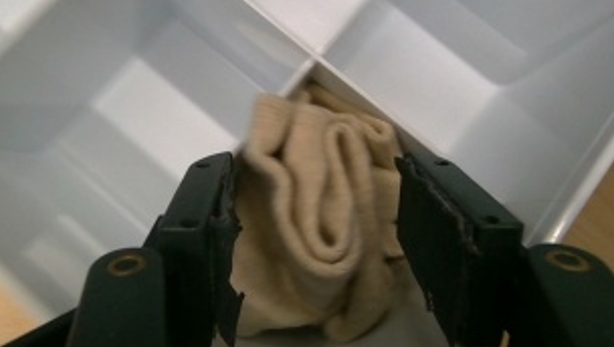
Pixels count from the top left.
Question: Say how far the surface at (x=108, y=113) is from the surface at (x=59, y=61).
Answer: The real-world distance between the surface at (x=108, y=113) and the surface at (x=59, y=61) is approximately 33 mm.

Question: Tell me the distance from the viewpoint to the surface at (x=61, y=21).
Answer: The camera sees the surface at (x=61, y=21) at a depth of 115 mm.

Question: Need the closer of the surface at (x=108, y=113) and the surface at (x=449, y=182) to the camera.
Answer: Checking the surface at (x=108, y=113) against the surface at (x=449, y=182), the one with less depth is the surface at (x=449, y=182).

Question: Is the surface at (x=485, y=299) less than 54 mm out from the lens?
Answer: No.

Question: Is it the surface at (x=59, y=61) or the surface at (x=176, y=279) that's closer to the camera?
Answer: Of the surface at (x=176, y=279) and the surface at (x=59, y=61), the one nearer the lens is the surface at (x=176, y=279).

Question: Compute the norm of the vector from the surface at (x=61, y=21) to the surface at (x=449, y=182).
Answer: The Euclidean distance from the surface at (x=61, y=21) to the surface at (x=449, y=182) measures 108 mm.

